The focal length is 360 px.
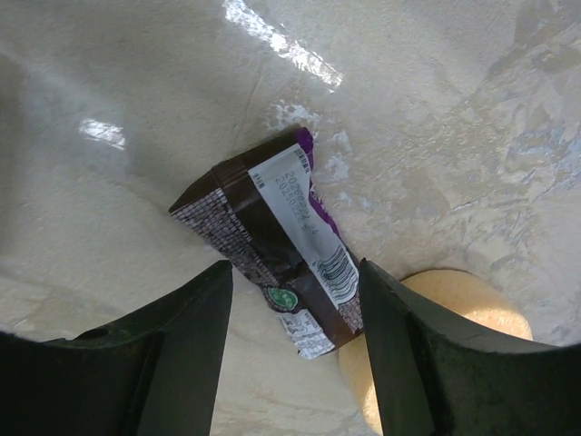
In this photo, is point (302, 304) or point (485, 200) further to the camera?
point (485, 200)

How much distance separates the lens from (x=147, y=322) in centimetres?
8.1

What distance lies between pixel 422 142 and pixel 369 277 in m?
0.078

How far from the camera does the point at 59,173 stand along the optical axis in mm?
130

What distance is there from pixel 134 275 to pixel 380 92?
0.439 feet

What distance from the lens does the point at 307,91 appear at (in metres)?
0.141

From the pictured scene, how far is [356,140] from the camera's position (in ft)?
0.516

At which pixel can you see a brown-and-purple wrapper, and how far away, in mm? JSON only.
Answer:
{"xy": [272, 236], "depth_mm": 141}

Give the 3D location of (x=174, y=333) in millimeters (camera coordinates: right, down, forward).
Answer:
(-28, 25, 80)

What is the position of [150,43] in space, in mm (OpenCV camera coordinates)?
(-49, -60, 119)

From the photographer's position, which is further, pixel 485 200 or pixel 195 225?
pixel 485 200

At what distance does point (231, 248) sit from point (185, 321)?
0.058 meters

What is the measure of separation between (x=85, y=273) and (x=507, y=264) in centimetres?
24.1

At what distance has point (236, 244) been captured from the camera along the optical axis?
0.463ft

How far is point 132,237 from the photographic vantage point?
5.92 inches

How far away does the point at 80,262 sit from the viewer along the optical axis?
0.149m

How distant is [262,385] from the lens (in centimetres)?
22.1
